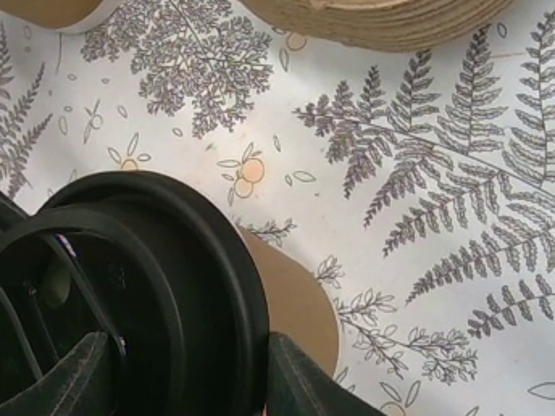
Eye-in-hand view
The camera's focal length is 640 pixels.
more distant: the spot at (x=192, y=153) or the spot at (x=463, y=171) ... the spot at (x=192, y=153)
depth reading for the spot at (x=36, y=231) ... 14 centimetres
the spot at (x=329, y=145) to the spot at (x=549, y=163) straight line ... 7 centimetres
